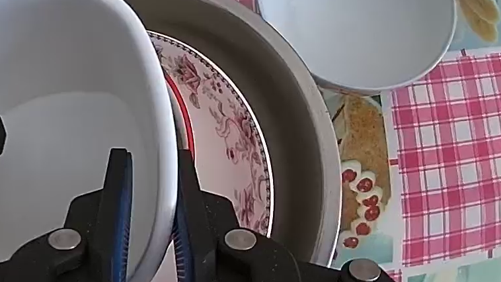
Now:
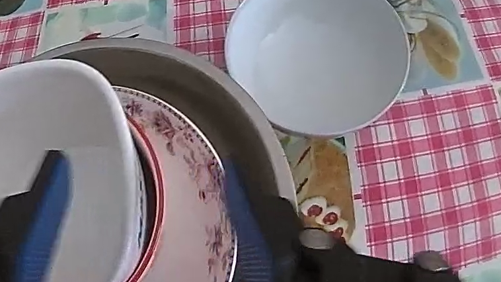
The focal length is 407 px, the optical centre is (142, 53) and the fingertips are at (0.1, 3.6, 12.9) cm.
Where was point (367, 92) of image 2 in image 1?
[413, 46]
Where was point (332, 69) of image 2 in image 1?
[371, 20]
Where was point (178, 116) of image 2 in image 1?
[206, 63]
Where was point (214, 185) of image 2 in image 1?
[245, 142]
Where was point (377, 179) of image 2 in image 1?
[414, 144]
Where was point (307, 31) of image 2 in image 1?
out of view
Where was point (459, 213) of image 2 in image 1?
[496, 187]
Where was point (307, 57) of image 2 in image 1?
[344, 5]
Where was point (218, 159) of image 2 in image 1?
[251, 113]
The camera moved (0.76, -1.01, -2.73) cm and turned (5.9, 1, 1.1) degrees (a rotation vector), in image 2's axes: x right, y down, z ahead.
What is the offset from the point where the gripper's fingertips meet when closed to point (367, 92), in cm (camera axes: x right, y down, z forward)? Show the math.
Same point in image 1: (413, 46)
Lens distortion: too large to triangulate
Depth: about 21.8 cm
Right of the camera: about 13.6 cm
Down from the camera: about 2.4 cm
Offset = (right, down, depth) - fingertips = (13.6, 2.4, 21.8) - (0.1, 3.6, 12.9) = (13.5, -1.2, 8.9) cm
Between the fingers? no
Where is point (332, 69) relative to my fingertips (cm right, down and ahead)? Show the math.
Same point in image 1: (371, 20)
Lens distortion: too large to triangulate
Depth: about 24.1 cm
Right of the camera: about 12.2 cm
Down from the camera: about 1.0 cm
Offset = (right, down, depth) - fingertips = (12.2, 1.0, 24.1) - (0.1, 3.6, 12.9) = (12.1, -2.6, 11.2) cm
Between the fingers? no
